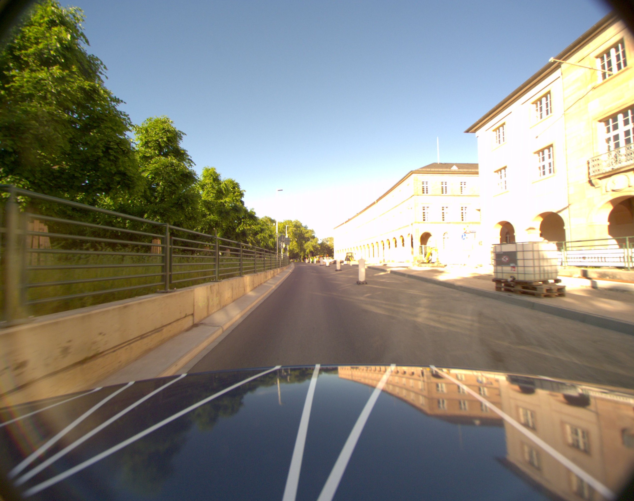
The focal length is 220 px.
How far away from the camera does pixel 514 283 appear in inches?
246

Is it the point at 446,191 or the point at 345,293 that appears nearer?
the point at 345,293

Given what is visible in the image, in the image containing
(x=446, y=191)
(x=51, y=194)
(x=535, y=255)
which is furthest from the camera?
(x=446, y=191)

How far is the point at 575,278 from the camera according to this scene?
9144 millimetres

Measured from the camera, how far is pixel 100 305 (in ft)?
9.01

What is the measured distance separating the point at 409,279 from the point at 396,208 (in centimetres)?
3013

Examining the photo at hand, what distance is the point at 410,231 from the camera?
1363 inches

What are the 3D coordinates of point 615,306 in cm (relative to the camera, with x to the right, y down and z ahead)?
(840, 151, 630)

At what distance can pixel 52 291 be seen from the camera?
101 inches

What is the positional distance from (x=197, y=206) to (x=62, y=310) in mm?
15653

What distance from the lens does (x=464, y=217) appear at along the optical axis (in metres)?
40.0

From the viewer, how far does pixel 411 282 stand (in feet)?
35.9

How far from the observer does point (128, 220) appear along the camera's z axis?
14.1 meters

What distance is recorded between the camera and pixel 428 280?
10502 mm

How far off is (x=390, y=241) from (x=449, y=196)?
1849 cm

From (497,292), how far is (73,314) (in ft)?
30.6

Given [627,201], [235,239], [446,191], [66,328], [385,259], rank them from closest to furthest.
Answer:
[66,328], [627,201], [235,239], [446,191], [385,259]

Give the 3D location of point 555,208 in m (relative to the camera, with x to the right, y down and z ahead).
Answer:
(15.48, -2.93, 14.52)

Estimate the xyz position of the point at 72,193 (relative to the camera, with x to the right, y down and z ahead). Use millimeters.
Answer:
(-9502, -2311, 8617)

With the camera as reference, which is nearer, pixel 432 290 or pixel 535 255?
pixel 535 255

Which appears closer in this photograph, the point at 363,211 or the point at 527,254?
the point at 527,254

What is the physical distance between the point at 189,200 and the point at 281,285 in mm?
8084

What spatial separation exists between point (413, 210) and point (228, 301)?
3294 cm
